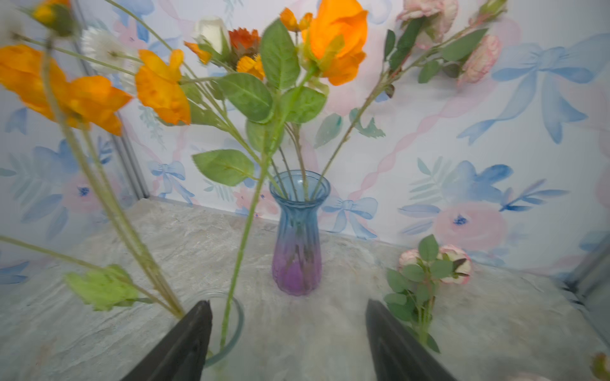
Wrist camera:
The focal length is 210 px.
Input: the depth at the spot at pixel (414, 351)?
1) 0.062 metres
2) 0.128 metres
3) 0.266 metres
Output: 1)
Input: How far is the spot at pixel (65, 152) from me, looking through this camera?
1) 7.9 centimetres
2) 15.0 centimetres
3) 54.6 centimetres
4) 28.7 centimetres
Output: 3)
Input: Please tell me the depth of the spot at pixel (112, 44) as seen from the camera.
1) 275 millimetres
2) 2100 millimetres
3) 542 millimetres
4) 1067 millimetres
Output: 1)
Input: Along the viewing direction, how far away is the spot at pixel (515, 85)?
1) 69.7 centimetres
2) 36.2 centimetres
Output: 2)
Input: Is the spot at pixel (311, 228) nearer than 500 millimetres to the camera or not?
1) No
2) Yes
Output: 2)
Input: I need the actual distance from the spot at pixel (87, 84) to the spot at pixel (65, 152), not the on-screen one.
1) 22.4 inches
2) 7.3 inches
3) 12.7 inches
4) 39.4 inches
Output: 1)
